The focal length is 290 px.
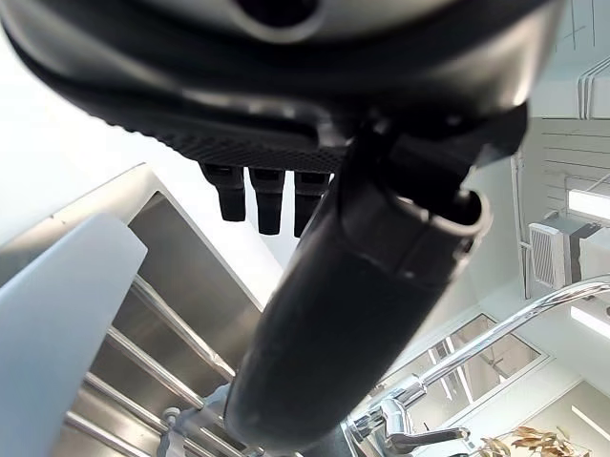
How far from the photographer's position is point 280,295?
0.067 m

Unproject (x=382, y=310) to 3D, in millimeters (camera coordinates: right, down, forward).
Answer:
(16, 17, 59)

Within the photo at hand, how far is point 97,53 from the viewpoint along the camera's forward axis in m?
0.046

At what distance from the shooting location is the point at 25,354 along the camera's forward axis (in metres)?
0.095

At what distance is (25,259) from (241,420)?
0.610 feet

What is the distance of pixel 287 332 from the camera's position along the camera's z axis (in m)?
0.064

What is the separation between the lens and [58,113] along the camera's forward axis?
0.245m

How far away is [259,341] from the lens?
2.80 inches

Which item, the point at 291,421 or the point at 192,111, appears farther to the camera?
the point at 291,421

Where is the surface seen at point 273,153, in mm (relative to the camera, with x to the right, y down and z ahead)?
(-9, -20, 80)

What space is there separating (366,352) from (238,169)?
0.082 m

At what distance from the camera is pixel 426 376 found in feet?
1.427

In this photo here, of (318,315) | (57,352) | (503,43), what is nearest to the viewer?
(503,43)

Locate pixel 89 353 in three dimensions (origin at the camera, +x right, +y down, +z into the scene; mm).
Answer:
(-90, 52, 122)

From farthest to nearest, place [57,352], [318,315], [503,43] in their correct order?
[57,352] → [318,315] → [503,43]

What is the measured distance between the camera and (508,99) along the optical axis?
4.8cm

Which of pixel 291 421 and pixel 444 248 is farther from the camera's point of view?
pixel 291 421

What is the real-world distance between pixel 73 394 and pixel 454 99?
0.151 metres

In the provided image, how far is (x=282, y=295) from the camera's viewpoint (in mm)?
66

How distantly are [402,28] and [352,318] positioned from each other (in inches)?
2.02

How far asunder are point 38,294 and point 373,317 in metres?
0.123

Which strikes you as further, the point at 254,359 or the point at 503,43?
the point at 254,359

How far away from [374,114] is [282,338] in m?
0.050
